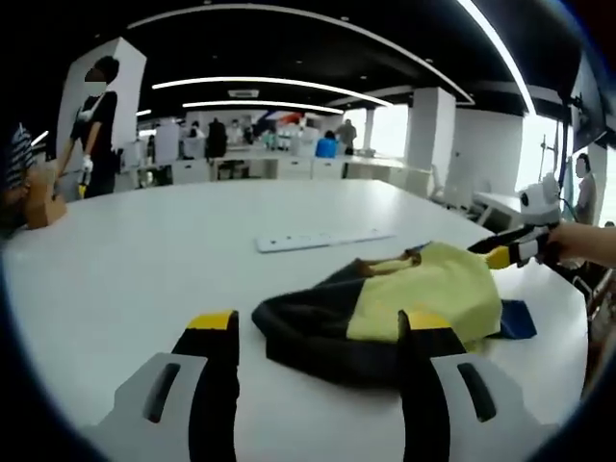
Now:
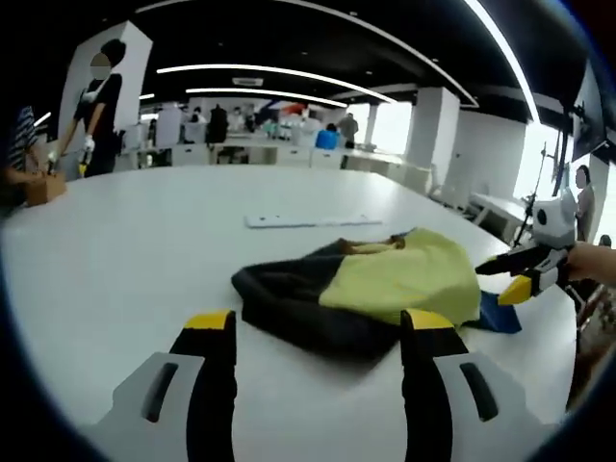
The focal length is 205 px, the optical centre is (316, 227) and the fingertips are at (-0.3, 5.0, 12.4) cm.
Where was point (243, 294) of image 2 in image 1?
[263, 329]
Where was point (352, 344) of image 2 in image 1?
[380, 374]
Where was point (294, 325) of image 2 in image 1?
[322, 362]
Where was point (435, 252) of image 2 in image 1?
[455, 268]
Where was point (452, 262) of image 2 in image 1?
[474, 277]
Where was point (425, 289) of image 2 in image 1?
[451, 310]
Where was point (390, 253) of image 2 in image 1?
[409, 272]
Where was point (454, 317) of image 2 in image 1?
[476, 334]
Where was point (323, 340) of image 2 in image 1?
[352, 372]
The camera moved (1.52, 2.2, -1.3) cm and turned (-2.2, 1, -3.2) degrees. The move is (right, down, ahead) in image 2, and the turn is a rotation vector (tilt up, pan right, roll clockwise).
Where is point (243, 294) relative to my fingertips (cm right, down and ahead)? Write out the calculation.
In image 1: (263, 329)
Lens distortion: too large to triangulate
Estimated depth: about 18.1 cm
Right of the camera: about -7.1 cm
Down from the camera: about 6.4 cm
From the fingertips = (right, down, depth) - fingertips = (-7.1, 6.4, 18.1) - (-0.3, 5.0, 12.4) = (-6.8, 1.4, 5.7) cm
If I closed now, would that point be between the fingertips? no
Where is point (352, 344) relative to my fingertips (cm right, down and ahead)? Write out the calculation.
In image 1: (380, 374)
Lens distortion: too large to triangulate
Estimated depth: about 14.3 cm
Right of the camera: about 2.9 cm
Down from the camera: about 9.3 cm
From the fingertips = (right, down, depth) - fingertips = (2.9, 9.3, 14.3) - (-0.3, 5.0, 12.4) = (3.2, 4.3, 1.9) cm
If I closed now, would that point be between the fingertips? no
